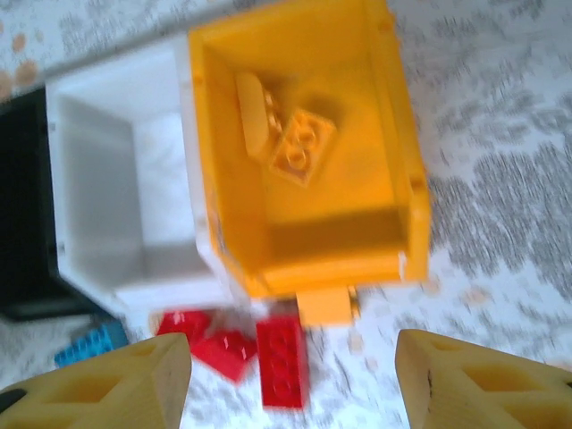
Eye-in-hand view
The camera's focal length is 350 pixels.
(1) How far is pixel (x=99, y=230) from where the picture was taken? I need it in cm. Tell me briefly.
Solution: 27.4 centimetres from the camera.
(2) How far is pixel (x=430, y=276) from where the picture was taken? I need it in cm. Tell me briefly.
Solution: 24.6 centimetres from the camera.
(3) How far is the orange-yellow bin at (x=407, y=193) from where the picture was taken? I need it in cm. Tell me briefly.
Solution: 19.1 centimetres from the camera.
